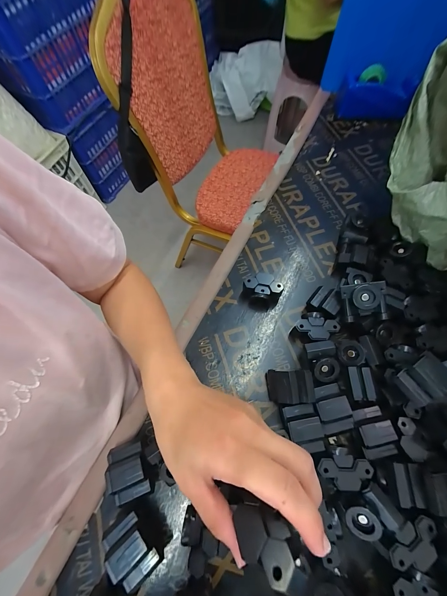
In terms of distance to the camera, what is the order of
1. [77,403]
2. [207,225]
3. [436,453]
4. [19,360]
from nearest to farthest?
[19,360]
[77,403]
[436,453]
[207,225]

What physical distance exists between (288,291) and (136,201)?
1559 millimetres

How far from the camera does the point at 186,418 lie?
0.169m

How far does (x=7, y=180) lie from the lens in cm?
16.0

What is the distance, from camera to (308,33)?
3.238ft

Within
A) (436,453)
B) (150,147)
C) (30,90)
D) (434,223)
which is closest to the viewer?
(436,453)

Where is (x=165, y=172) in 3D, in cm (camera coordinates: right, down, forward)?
(-19.0, -40.6, 77.4)

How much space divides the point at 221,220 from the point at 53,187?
2.213ft

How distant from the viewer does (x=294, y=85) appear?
3.989 feet

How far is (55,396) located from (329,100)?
31.76 inches

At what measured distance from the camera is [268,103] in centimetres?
172.1

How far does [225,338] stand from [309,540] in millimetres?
245

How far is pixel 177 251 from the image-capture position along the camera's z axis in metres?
1.478

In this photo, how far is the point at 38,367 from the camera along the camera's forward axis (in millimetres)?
184

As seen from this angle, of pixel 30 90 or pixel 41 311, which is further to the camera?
pixel 30 90

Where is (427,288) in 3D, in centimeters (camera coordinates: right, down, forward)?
(29.2, -1.4, 34.2)

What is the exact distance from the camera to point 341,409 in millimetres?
278

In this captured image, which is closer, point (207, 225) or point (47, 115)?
point (207, 225)

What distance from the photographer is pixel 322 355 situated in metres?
0.306

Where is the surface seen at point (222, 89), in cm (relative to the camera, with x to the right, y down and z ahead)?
(-0.8, -146.7, 167.8)

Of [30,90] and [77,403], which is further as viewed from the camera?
[30,90]

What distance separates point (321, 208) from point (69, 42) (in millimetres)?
1323

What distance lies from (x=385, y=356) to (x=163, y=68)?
0.869 metres
